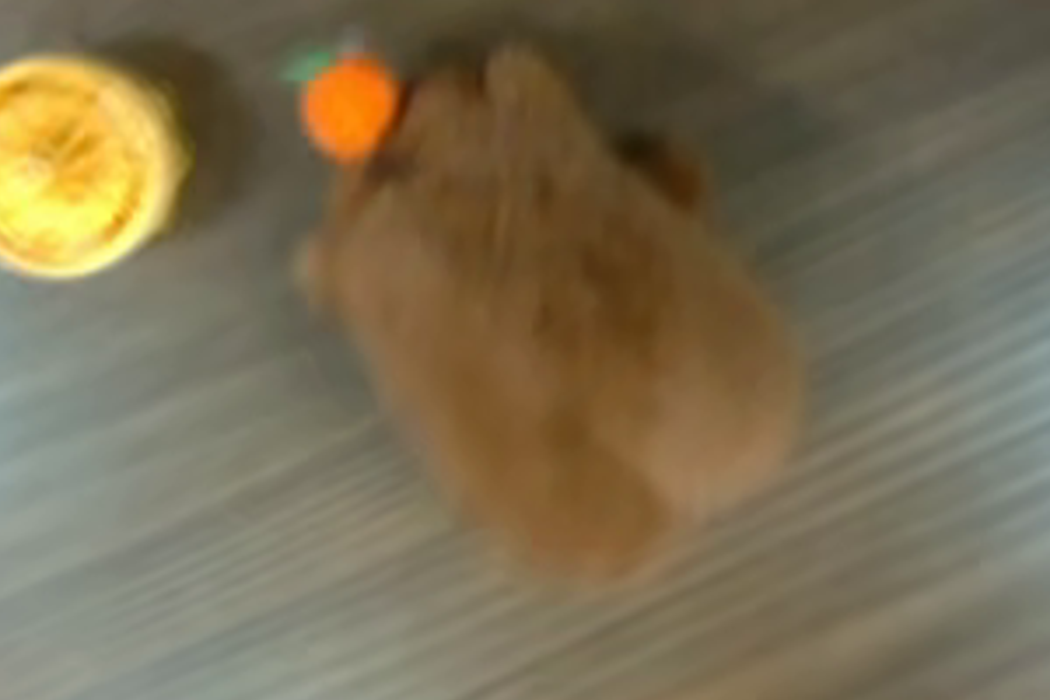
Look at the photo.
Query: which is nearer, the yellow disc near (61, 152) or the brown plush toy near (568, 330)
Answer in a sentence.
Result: Looking at the yellow disc near (61, 152) and the brown plush toy near (568, 330), what sits nearer the lens is the brown plush toy.
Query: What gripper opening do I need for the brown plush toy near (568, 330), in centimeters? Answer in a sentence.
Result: The true width of the brown plush toy near (568, 330) is 7.8 cm.
